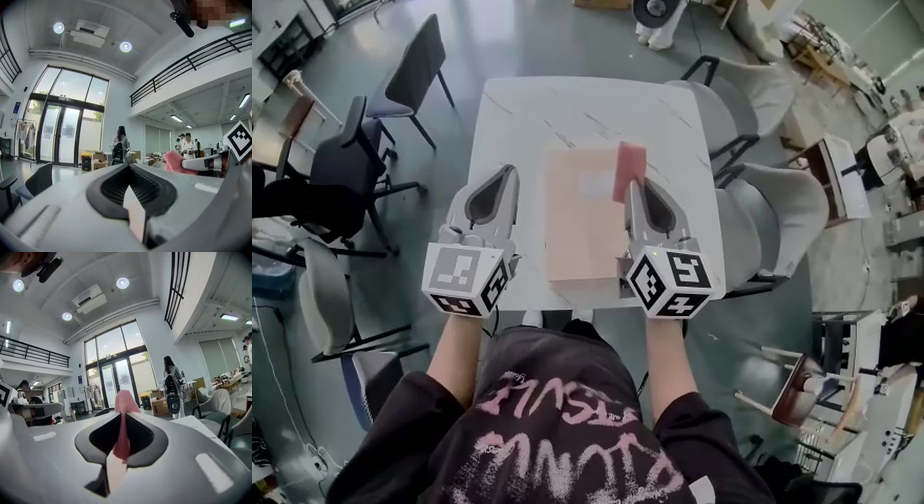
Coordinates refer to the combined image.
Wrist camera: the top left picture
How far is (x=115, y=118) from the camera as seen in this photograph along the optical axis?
3.103 m

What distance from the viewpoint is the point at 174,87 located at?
1.681 meters

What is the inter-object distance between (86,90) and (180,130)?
657.5 centimetres

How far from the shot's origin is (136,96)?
3377 millimetres

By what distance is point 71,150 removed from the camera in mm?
2288

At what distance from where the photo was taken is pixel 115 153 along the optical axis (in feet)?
5.432

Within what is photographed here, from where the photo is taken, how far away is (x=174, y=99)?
182.9cm

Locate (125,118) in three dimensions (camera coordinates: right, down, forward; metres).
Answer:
(-0.011, -0.344, 3.343)

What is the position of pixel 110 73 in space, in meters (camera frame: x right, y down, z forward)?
(-0.805, -2.626, 3.263)

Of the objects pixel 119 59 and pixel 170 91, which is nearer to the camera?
pixel 170 91

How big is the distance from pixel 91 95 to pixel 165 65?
10.562 ft

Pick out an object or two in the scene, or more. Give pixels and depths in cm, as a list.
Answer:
- pink cloth (175, 160): 18.7 cm

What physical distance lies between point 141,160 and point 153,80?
3531 mm

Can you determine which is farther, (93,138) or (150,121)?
(150,121)

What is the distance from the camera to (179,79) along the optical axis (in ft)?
5.104

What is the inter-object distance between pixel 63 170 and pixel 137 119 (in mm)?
3608

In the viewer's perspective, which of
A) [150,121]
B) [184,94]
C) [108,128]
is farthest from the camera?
[150,121]

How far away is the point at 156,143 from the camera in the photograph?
13.711 feet
